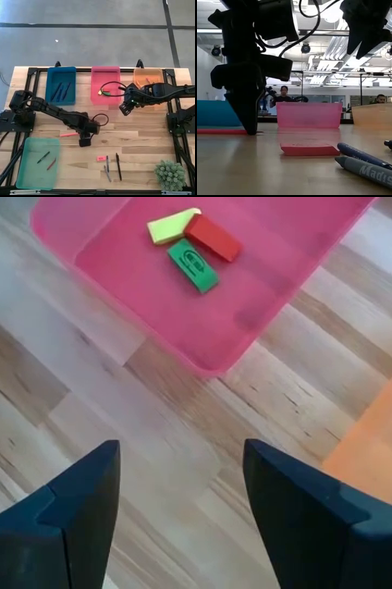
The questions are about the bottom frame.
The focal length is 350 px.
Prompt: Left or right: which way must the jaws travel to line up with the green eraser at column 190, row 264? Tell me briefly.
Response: Should be right.

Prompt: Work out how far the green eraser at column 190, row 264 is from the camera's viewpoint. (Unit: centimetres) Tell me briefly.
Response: 30.4 cm.

